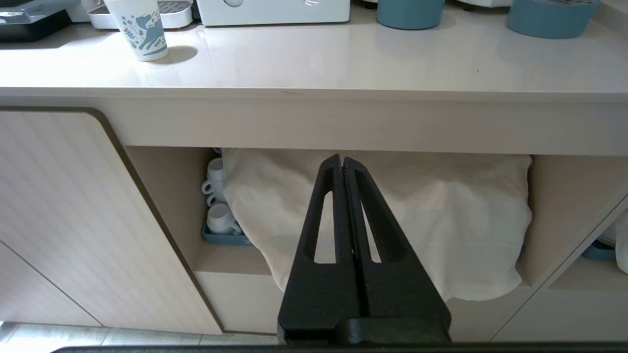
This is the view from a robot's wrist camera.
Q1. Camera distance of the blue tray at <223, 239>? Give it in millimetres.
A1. about 807 mm

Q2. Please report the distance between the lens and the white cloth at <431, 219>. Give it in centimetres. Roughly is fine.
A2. about 68 cm

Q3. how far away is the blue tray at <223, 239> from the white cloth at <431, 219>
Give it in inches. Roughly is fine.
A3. about 20 in

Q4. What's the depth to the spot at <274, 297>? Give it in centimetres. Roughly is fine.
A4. about 82 cm

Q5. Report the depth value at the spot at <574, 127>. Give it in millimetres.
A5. about 422 mm

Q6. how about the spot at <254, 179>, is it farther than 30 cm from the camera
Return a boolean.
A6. true

